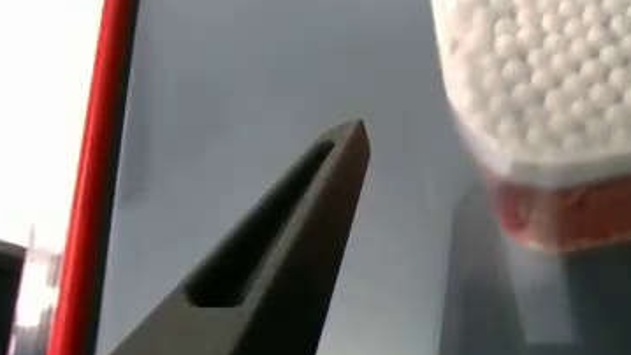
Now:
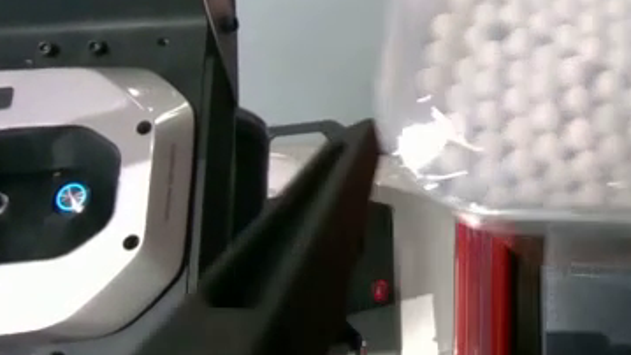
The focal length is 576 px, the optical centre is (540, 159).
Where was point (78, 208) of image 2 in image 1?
out of view
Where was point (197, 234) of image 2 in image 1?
out of view
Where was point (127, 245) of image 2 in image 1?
out of view
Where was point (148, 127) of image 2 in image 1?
out of view
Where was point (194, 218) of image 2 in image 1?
out of view
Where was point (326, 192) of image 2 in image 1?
on the gripper
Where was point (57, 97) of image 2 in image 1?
out of view
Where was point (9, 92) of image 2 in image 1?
out of view
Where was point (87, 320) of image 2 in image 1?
out of view
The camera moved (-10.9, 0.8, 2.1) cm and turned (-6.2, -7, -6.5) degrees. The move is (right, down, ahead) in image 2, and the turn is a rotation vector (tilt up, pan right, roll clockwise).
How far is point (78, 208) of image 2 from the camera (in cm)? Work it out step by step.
In image 1: out of view, so can't triangulate
Estimated depth ~ 29.0 cm
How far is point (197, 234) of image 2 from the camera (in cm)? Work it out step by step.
In image 1: out of view, so can't triangulate
Estimated depth ~ 29.5 cm
